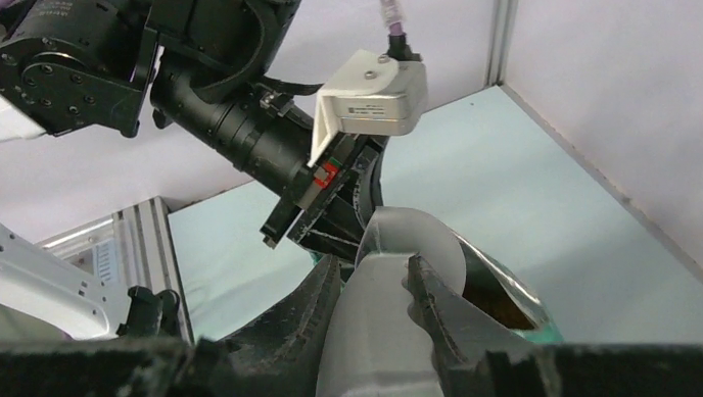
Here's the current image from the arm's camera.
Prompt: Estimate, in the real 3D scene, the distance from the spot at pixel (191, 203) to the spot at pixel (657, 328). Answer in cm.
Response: 81.7 centimetres

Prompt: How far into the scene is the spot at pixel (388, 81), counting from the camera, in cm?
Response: 22.0 centimetres

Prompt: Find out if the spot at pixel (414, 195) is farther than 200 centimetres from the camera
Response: no

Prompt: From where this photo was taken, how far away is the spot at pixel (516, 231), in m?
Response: 0.698 metres

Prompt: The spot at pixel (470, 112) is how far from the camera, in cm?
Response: 87.7 centimetres

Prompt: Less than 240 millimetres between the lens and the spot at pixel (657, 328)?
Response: no

